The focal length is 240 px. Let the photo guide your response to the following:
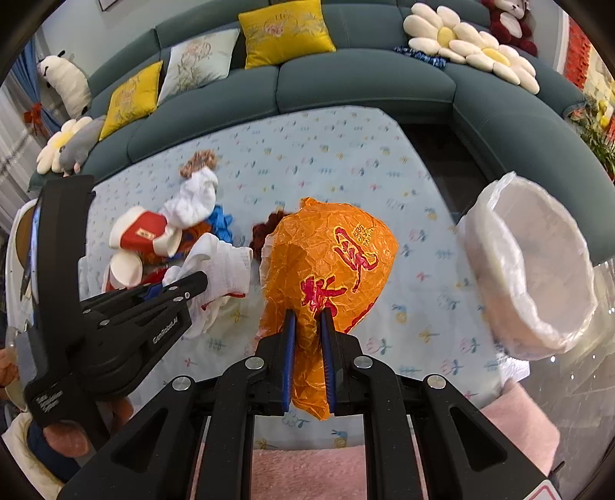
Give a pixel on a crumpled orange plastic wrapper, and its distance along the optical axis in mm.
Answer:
[327, 253], 127 mm

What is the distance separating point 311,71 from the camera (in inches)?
27.18

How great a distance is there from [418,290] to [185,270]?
0.224m

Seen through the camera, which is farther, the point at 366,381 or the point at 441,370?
the point at 441,370

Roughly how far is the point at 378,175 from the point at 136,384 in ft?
1.123

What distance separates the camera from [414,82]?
62.9 centimetres

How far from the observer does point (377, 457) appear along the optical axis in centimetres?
3.9

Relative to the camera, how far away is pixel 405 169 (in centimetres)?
30.9

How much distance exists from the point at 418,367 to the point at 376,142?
0.331 meters

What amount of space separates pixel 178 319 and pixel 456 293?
250mm

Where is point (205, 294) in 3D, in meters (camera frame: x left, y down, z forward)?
(0.093, 0.032, 0.200)

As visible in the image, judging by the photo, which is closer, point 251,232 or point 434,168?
point 251,232

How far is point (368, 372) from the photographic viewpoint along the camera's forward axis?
0.069 metres

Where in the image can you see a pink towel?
(307, 469)

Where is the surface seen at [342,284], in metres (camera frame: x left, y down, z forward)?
(-0.018, 0.014, 0.126)

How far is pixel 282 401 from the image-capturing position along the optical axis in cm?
6.2

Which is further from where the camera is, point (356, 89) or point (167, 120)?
point (167, 120)

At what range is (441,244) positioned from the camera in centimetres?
24.5

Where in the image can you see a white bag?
[538, 269]

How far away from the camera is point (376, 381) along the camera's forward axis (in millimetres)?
65
